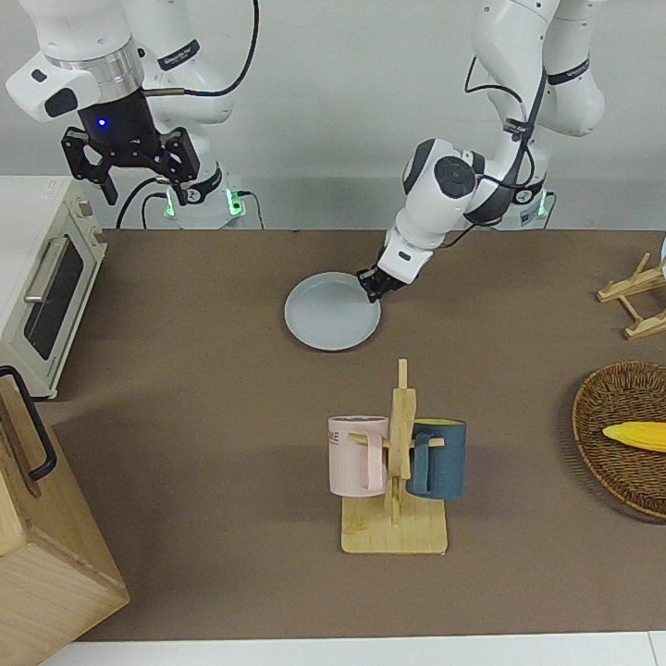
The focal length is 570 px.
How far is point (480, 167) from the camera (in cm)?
92.1
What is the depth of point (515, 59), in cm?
85.0
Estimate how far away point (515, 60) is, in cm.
85.0
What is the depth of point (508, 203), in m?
0.941
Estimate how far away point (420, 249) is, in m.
0.928
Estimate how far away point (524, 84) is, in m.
0.871
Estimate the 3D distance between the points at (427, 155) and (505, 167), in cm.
13.2
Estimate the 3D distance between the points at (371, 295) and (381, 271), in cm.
9.7
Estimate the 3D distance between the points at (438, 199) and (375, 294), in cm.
29.8
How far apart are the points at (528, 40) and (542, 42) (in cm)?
3.0
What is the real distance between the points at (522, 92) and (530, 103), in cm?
2.1
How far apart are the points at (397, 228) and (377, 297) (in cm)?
21.4
